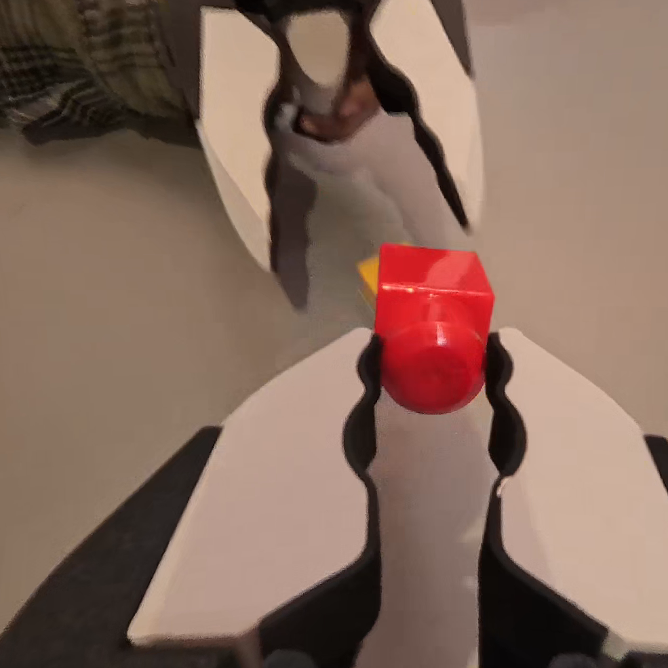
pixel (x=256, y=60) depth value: 22 centimetres.
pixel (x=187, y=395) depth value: 32 centimetres.
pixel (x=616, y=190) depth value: 33 centimetres.
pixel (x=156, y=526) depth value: 8 centimetres.
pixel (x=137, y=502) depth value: 8 centimetres.
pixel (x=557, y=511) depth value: 7 centimetres.
